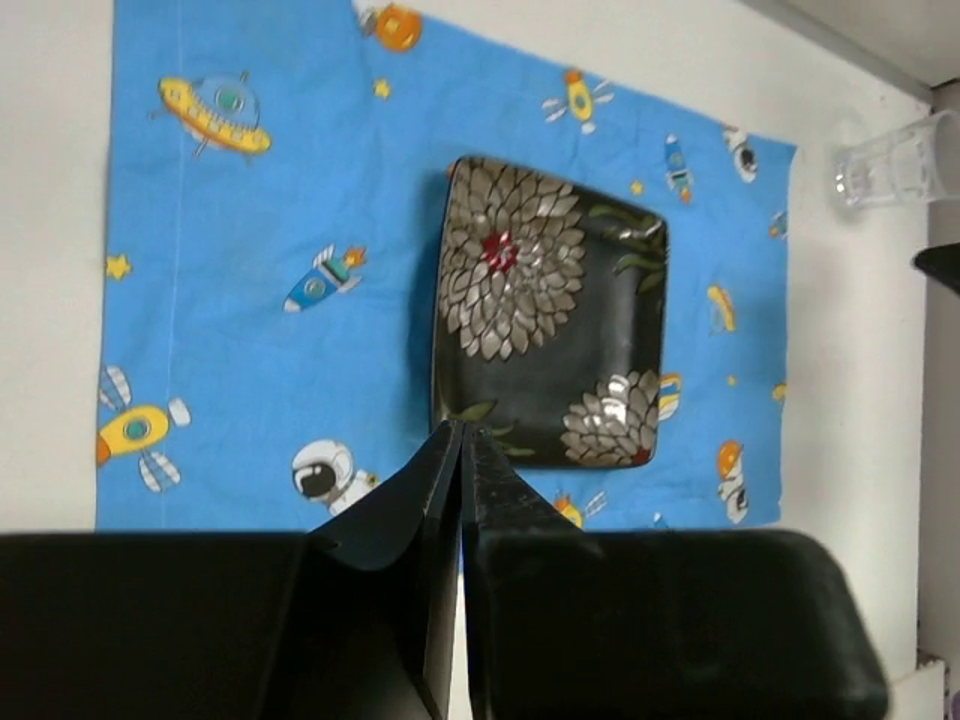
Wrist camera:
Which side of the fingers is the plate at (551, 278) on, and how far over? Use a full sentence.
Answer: The arm's lateral step to align the jaws with the plate at (551, 278) is 5.3 centimeters to the right.
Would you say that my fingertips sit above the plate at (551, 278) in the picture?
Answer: No.
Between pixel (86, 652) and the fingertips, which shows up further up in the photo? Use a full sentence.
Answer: In the photo, the fingertips appear further up.
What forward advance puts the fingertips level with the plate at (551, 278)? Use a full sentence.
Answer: Moving straight along its axis, the tool tip reaches the level of the plate at (551, 278) after 22.5 centimeters.
